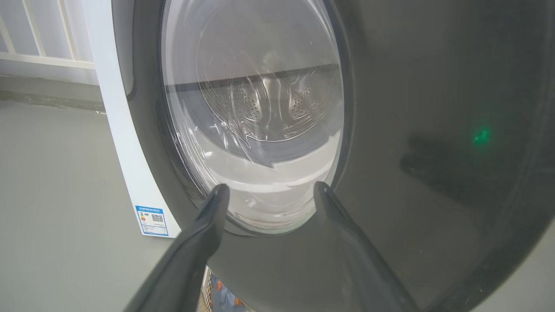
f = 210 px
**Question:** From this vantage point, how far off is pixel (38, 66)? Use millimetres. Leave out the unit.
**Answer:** 1118

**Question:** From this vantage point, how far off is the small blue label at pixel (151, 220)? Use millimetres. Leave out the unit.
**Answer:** 532

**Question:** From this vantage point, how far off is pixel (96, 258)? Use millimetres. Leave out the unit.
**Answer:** 512

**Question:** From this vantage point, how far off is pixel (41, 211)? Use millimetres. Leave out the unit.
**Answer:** 591

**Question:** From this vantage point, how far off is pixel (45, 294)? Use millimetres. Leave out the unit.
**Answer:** 426

